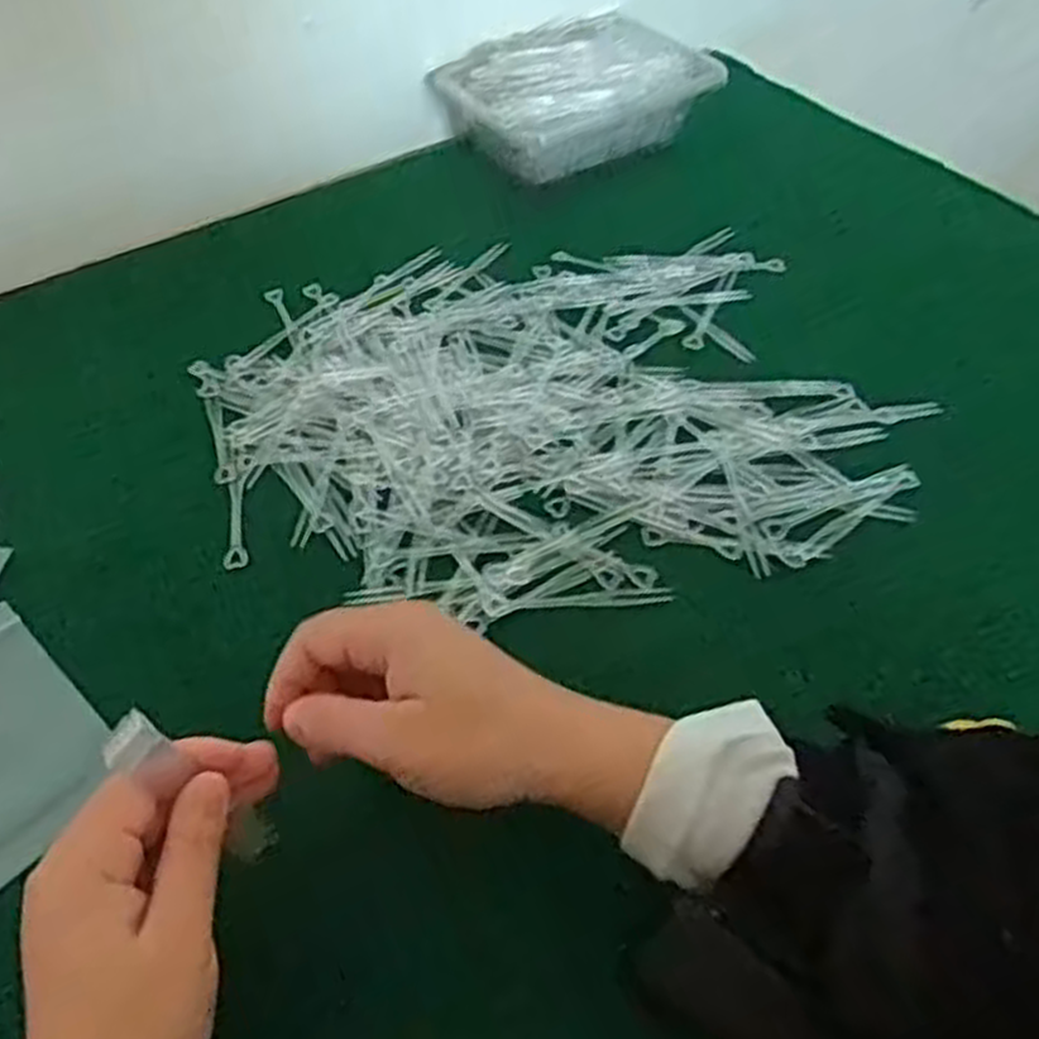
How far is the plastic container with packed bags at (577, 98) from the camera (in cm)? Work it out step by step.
Edge pixels: (456, 132), (704, 50)
Physical span ~ 19.2 cm
Span in pixels = sqrt((704 - 456)**2 + (132 - 50)**2) = 261 px
Focal length ~ 1000 px
Depth = focal length * physical span / span in pixels = 1000 * 19.2 / 261 = 73.6 cm
